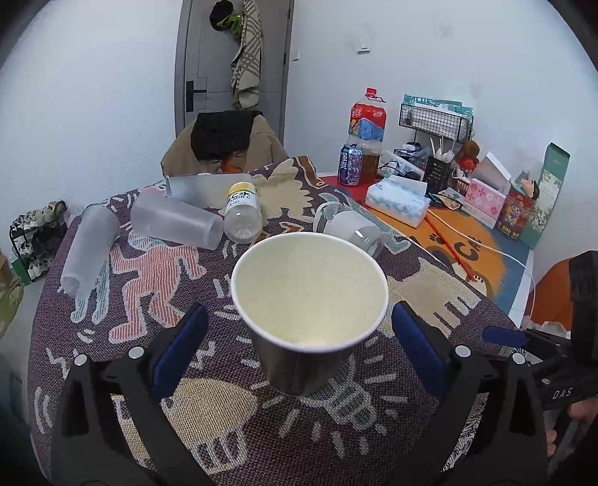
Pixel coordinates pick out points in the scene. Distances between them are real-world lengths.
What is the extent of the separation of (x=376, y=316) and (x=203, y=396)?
179 mm

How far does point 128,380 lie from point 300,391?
149 millimetres

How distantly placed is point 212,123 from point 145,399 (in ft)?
3.581

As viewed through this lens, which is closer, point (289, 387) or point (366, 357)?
point (289, 387)

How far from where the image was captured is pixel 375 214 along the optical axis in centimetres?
51.0

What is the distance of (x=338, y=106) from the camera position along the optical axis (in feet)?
4.023

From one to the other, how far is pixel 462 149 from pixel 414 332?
0.822 m

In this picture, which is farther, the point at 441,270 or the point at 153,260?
the point at 441,270

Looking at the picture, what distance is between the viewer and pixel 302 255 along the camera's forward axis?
6.19 inches

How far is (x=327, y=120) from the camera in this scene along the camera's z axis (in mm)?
1346

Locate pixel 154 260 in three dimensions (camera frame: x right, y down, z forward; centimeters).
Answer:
(-22.6, 3.3, 31.0)

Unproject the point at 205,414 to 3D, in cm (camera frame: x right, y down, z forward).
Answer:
(-8.5, 15.8, 15.1)

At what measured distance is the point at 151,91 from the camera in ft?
3.582

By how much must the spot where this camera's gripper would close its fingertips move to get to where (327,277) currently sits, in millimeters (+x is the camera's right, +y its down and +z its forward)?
(20, -9, 26)

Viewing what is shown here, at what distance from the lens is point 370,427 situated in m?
0.152

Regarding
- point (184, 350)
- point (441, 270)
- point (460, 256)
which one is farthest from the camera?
point (460, 256)

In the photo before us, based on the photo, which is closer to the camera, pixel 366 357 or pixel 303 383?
pixel 303 383

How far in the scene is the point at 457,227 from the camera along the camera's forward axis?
50.5 centimetres

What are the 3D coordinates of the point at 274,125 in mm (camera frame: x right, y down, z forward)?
(-201, -966, 1759)

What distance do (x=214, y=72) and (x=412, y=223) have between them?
166.1 cm

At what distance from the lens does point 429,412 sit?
0.512ft

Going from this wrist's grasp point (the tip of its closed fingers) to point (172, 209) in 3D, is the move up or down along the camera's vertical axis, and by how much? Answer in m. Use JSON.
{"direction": "up", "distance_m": 0.084}

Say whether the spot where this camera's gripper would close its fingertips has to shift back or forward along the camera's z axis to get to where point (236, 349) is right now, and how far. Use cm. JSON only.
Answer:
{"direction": "forward", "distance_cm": 8.5}

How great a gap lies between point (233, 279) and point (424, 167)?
0.826 m

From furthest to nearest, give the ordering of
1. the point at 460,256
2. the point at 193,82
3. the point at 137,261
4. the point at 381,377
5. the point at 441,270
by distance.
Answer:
the point at 193,82 > the point at 460,256 > the point at 441,270 > the point at 137,261 > the point at 381,377

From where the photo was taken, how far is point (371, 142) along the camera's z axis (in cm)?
61.4

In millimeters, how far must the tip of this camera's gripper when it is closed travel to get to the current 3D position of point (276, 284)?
27
